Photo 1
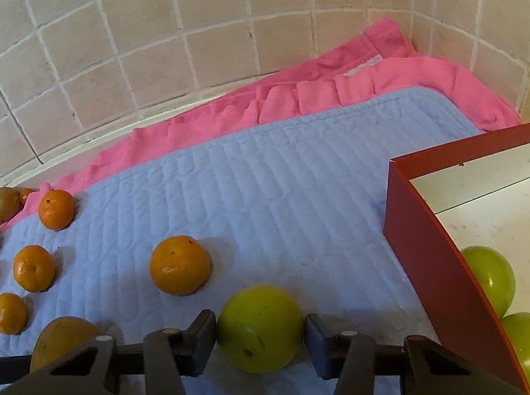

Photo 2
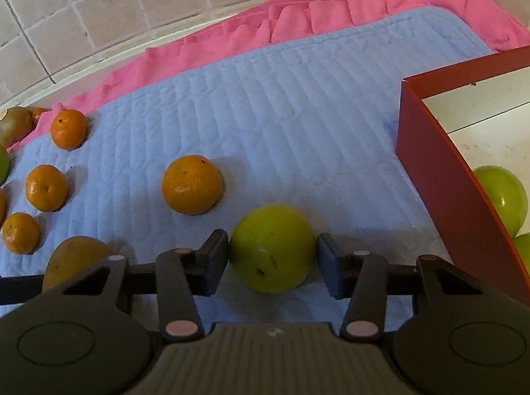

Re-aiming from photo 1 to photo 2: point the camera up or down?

Down

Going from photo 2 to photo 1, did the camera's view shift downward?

No

